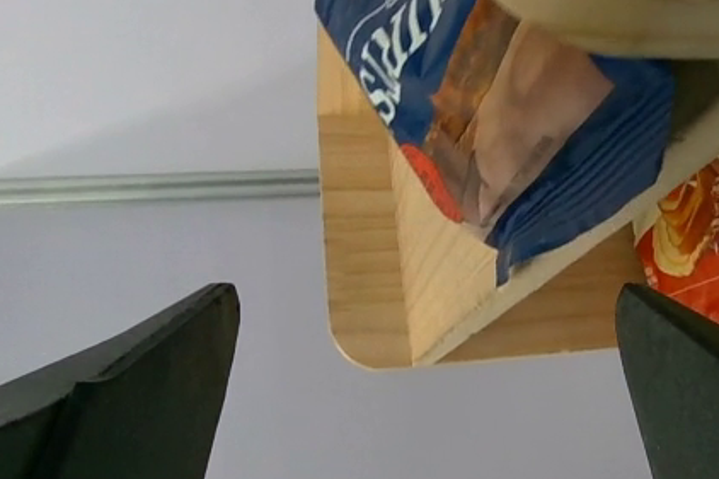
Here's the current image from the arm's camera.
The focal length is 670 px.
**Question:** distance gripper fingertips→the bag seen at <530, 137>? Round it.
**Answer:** 4 cm.

